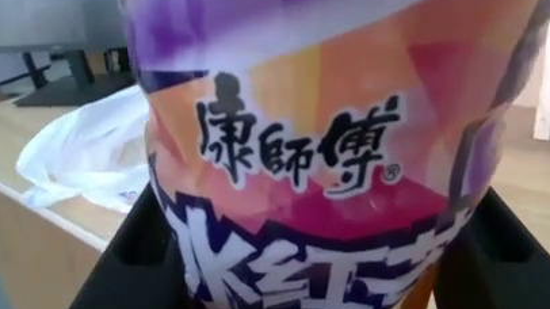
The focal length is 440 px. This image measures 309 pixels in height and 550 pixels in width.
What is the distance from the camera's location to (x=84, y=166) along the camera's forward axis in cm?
60.8

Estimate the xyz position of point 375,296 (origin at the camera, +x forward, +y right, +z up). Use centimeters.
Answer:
(7.5, 1.7, -2.4)

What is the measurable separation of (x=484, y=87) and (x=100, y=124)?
2.132ft

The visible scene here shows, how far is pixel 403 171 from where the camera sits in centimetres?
6.2

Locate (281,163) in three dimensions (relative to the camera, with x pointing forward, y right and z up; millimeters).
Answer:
(60, 1, -1)

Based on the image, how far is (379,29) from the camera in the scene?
51 mm

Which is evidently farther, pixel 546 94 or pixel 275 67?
pixel 546 94

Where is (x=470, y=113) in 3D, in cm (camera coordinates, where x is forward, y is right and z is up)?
(6.1, 2.7, 0.6)

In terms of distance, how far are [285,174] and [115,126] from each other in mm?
650

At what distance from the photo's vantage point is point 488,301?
7.4 centimetres

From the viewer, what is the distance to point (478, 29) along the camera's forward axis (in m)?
0.054

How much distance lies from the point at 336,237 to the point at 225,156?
2.1 cm

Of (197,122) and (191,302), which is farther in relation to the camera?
(191,302)

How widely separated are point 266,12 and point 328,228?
0.032m

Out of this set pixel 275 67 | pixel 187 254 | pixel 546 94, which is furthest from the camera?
pixel 546 94

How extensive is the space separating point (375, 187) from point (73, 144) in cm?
61.9

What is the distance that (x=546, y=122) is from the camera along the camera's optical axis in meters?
0.529

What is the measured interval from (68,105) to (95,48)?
0.139 m

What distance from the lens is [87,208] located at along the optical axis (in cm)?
53.7

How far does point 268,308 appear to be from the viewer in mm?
76

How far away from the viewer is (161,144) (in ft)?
0.222

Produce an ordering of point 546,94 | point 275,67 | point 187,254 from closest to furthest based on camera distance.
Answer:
point 275,67, point 187,254, point 546,94

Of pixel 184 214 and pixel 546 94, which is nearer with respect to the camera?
pixel 184 214
